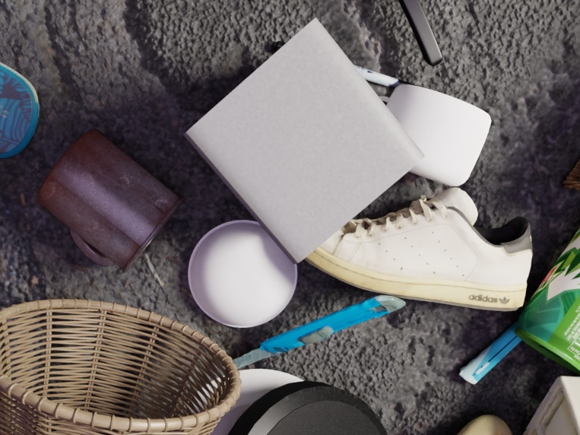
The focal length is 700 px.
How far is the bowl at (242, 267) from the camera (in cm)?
68.3
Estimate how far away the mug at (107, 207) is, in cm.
65.2
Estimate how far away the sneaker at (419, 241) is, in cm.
65.4
